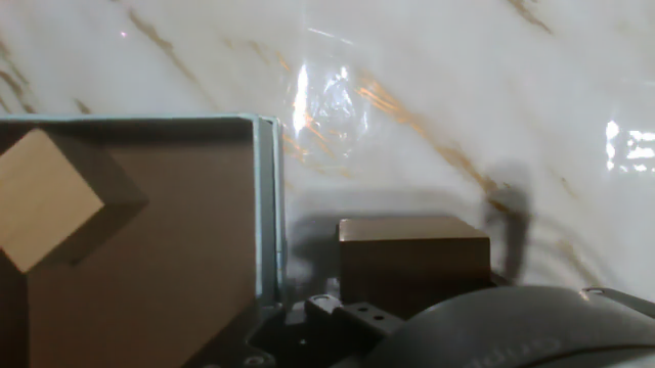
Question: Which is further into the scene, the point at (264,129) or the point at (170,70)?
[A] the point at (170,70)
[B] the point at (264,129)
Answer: A

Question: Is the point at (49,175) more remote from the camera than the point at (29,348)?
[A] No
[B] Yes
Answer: A

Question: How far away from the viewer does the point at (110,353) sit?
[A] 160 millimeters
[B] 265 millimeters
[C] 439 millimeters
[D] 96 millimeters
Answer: B

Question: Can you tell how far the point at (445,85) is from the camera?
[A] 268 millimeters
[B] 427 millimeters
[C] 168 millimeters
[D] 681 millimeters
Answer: A

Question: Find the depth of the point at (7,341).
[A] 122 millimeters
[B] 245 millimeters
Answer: B

